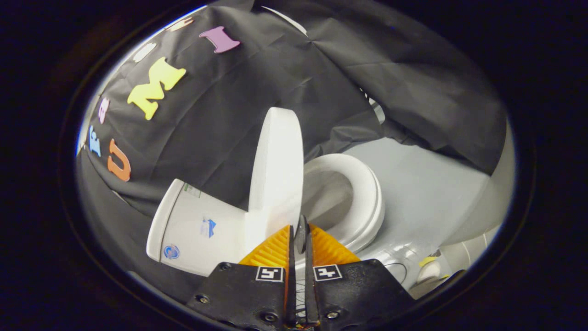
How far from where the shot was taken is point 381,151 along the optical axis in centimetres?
82.2

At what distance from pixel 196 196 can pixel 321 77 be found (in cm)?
96.0

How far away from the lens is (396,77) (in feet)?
1.256

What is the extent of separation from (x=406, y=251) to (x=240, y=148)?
1.117 m

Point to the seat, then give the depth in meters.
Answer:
(363, 202), 0.293 meters

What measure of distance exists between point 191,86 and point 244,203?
1.115 metres

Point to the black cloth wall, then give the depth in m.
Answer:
(239, 110), 0.787 m

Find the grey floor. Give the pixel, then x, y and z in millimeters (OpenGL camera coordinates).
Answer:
(422, 183), at (585, -85, -505)

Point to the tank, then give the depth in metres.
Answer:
(193,229), 0.313 metres

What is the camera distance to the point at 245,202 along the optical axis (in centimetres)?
118.6

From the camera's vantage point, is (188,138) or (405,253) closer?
(405,253)

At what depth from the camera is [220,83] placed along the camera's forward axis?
63.2 cm

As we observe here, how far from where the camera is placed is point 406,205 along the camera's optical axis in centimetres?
50.0

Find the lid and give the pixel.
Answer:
(275, 170)

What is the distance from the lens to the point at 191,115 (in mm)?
650

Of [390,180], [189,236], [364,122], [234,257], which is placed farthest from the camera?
[364,122]

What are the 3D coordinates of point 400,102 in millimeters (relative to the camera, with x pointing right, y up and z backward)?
(465, 340, -486)

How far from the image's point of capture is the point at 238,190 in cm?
108.9

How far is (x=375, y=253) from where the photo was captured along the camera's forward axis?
437 mm

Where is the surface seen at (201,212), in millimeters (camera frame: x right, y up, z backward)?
(-323, -170, -397)

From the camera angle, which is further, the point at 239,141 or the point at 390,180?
the point at 239,141

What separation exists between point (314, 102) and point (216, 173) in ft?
2.850
